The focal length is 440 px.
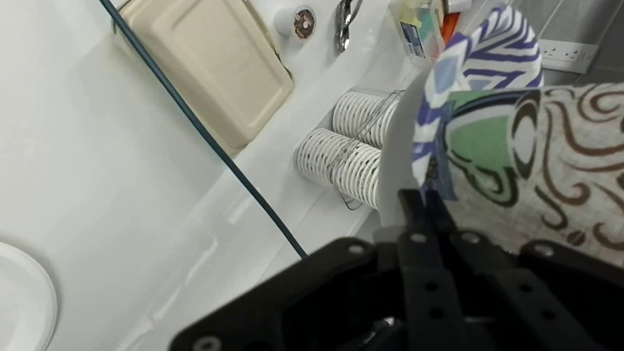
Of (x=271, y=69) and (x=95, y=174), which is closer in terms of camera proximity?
(x=95, y=174)

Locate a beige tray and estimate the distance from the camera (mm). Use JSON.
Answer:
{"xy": [212, 46], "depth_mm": 512}

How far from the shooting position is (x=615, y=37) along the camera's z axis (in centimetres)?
77.3

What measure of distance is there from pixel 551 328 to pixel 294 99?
0.668 metres

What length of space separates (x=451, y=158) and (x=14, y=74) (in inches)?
18.04

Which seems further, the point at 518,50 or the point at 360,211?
the point at 360,211

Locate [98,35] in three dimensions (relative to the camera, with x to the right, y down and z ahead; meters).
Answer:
(-0.232, -0.152, 0.495)

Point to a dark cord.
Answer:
[187, 109]

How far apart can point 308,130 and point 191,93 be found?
0.285 m

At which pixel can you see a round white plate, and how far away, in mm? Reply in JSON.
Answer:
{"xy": [24, 306], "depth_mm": 528}

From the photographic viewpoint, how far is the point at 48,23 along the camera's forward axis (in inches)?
18.12

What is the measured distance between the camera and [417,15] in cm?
81.0

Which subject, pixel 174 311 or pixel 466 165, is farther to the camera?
pixel 174 311

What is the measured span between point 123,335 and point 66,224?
19.9 cm

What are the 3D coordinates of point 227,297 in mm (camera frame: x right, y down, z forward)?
(-142, 207, 763)

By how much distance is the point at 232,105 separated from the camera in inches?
21.69

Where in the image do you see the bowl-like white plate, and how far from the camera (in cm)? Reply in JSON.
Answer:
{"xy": [502, 55], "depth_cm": 19.3}

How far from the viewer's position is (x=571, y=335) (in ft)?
0.258

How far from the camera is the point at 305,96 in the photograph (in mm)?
741

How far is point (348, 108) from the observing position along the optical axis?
776mm

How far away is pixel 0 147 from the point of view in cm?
46.7
